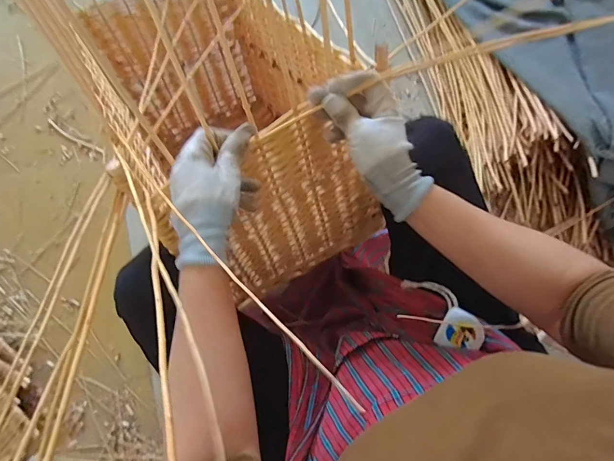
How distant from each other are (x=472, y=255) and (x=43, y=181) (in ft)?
3.373

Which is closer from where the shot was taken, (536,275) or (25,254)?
(536,275)

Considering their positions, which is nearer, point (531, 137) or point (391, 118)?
point (391, 118)

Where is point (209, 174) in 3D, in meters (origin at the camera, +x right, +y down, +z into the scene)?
(-0.103, -0.059, 0.378)

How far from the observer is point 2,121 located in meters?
0.946

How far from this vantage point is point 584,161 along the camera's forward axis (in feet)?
2.710

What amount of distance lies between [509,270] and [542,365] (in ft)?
0.487

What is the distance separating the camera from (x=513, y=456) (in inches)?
8.62

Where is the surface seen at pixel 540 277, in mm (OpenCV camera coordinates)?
(237, 48, 381)

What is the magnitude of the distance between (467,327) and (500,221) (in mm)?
153

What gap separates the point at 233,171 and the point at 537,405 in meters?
0.328

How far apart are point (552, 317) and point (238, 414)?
0.331 meters

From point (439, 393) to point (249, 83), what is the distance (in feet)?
2.867

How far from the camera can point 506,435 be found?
0.233 metres

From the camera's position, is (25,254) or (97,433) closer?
(97,433)

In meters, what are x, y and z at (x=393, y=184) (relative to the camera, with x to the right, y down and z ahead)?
(0.091, -0.049, 0.391)

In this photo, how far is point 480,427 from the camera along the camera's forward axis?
0.805 ft

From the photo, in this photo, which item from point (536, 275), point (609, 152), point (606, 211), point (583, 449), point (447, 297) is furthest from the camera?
point (606, 211)

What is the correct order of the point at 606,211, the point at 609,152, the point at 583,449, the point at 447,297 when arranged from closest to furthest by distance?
1. the point at 583,449
2. the point at 447,297
3. the point at 609,152
4. the point at 606,211

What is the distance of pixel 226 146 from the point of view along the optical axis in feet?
1.327

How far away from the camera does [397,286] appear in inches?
20.99

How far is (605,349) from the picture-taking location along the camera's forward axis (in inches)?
12.35

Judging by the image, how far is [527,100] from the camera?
857 millimetres
